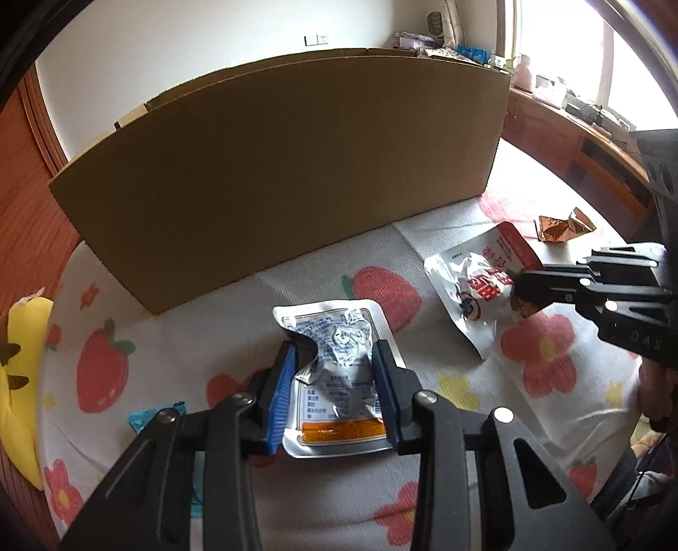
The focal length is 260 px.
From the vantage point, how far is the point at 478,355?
0.125m

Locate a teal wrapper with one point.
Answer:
(143, 419)

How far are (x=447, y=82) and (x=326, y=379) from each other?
0.574 feet

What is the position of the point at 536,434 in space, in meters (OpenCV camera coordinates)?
(0.107, 0.082, 0.090)

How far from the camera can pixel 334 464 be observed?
98 millimetres

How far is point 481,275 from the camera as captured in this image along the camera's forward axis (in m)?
0.139

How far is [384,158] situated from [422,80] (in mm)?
55

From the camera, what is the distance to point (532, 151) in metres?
0.921

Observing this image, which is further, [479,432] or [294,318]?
[294,318]

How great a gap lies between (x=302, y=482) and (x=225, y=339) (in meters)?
0.092

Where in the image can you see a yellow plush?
(17, 373)

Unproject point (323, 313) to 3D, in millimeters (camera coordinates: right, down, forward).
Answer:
(-6, 15, 123)

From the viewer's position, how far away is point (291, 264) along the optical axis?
17.4 cm

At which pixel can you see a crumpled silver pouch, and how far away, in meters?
(339,360), 0.110 meters

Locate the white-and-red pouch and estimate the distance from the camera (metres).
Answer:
(470,288), 0.133 metres

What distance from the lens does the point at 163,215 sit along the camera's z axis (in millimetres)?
108

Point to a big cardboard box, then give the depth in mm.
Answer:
(276,170), 120 mm

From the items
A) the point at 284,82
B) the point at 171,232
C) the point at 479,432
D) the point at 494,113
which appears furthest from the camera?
the point at 494,113

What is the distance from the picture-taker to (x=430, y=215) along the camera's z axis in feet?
0.646

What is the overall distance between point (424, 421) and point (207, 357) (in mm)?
123

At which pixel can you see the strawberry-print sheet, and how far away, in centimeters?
[237,305], 15.7 centimeters

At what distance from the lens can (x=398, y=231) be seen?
0.614 feet

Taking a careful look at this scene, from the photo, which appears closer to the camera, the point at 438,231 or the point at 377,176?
the point at 377,176
